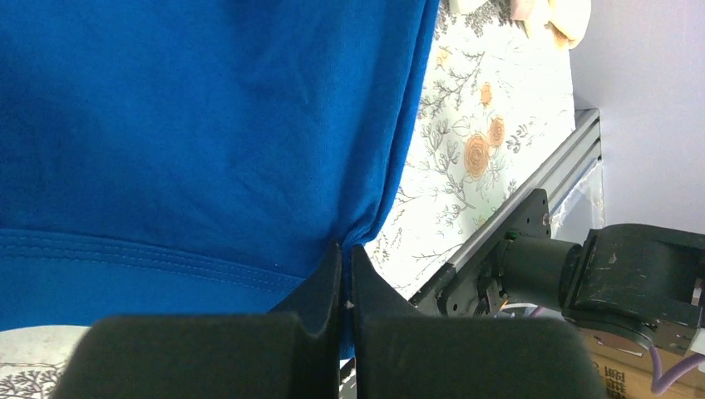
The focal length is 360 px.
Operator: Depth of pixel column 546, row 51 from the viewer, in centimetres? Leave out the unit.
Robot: 38.6
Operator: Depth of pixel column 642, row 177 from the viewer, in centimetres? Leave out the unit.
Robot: 52.0
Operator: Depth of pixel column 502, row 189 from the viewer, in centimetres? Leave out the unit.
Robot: 35.2
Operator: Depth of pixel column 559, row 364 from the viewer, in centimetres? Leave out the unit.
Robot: 3.2
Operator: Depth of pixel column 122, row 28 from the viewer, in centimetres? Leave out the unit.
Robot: 12.8
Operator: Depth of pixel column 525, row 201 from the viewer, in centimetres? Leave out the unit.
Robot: 37.5
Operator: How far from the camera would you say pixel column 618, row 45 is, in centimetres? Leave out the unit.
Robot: 46.0
